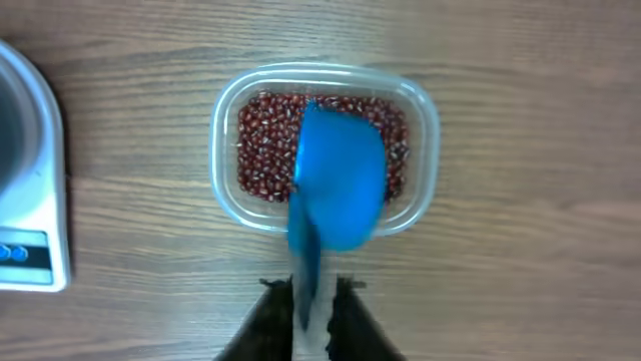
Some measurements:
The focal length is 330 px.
**Question:** I want a half-size crop that excludes the scale at (34, 246). Which half do I discard, left or right?
**Answer:** left

**Question:** If you read the photo like a line of Hebrew text, does the scale at (34, 246) come before or after the middle?
**Answer:** after

